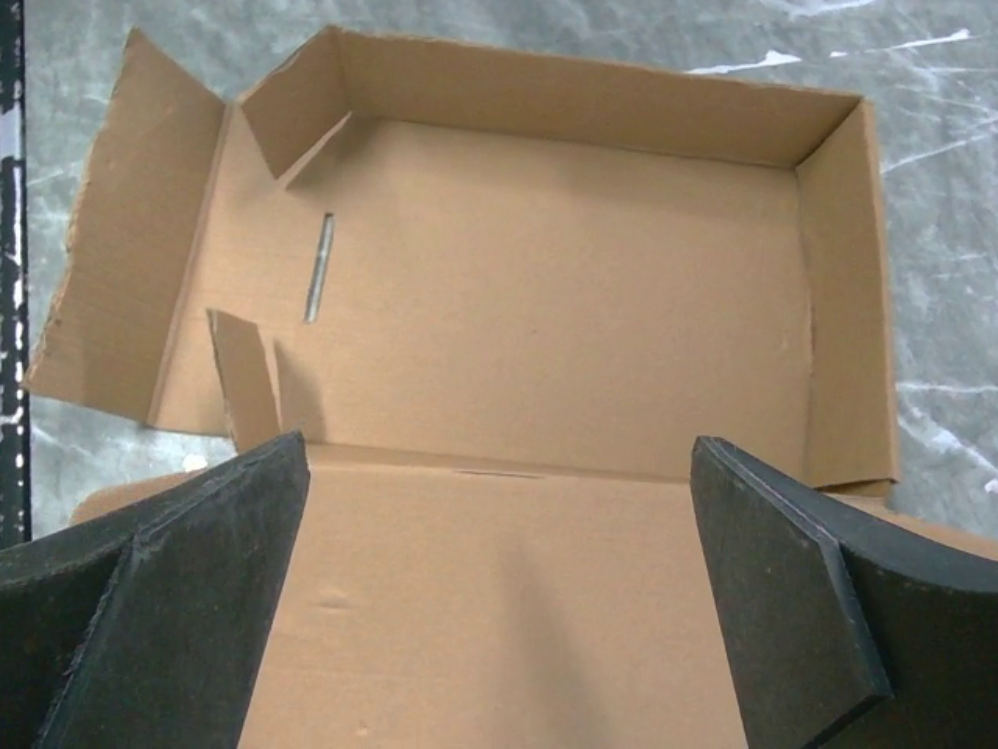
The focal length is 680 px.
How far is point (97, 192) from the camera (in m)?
0.284
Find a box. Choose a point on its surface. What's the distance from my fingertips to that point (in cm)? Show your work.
Where the fingertips would meet: at (499, 456), depth ≈ 14.9 cm
Box: at (534, 253), depth ≈ 35.0 cm
Forward = object depth − fingertip depth = 35.0 − 14.9 = 20.1 cm
Right of the fingertips ≈ 1.0 cm
Down from the fingertips ≈ -7.9 cm
Distance = √(forward² + right² + down²) = √(20.1² + 1.0² + (-7.9)²) = 21.6 cm
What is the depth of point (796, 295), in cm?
35.2
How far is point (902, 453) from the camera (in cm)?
33.5
